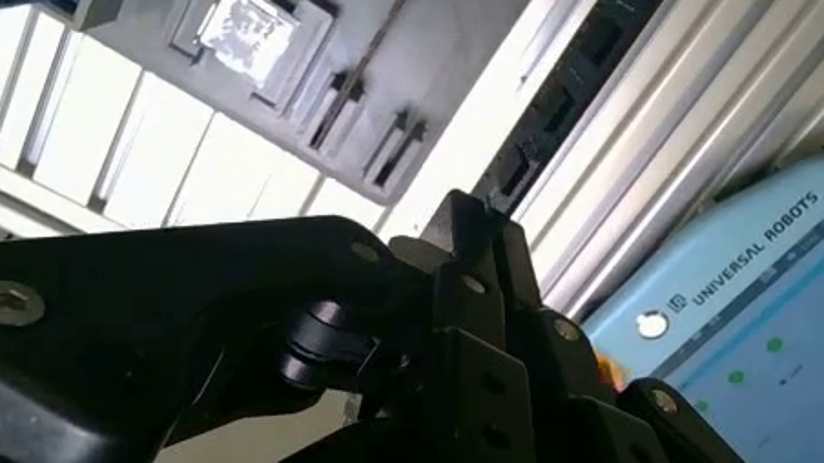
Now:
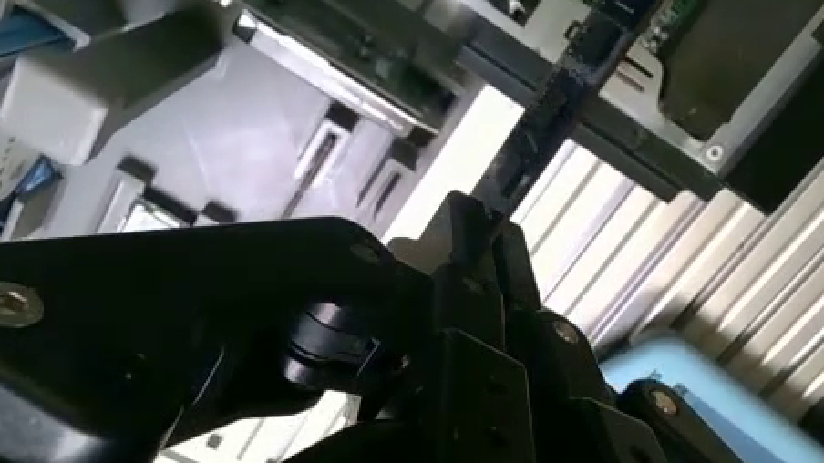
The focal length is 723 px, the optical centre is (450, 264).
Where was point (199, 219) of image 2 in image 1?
[299, 6]
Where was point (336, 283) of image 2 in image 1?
on the gripper
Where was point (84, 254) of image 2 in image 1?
on the gripper
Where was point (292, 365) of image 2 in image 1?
on the gripper
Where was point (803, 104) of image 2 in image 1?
out of view
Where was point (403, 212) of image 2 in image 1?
[528, 8]
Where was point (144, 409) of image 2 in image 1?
on the gripper
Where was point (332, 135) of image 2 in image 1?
out of view
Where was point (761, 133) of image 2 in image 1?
out of view
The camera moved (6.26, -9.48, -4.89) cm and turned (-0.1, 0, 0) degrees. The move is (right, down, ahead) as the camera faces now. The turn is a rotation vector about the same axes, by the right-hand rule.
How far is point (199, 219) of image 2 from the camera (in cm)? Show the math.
Match in image 1: (299, 6)
Lens distortion: small
Without the rotation = (299, 6) rotated by (0.1, 0, 0) degrees = (299, 5)
Shift in y = 5 - 219 = -214 px
Pixels from centre = 5 - 264 = -259 px
Depth = (focal length × move down - pixels from centre × move ahead) / shift = (723 × (-9.48) - (-259) × (-4.89)) / (-214) = (-6854.04 - 1266.51) / (-214) = -8120.55 / (-214) = 37.9 cm
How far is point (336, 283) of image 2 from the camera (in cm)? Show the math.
Match in image 1: it moves with the camera, so can't triangulate
Depth ≈ 10.2 cm
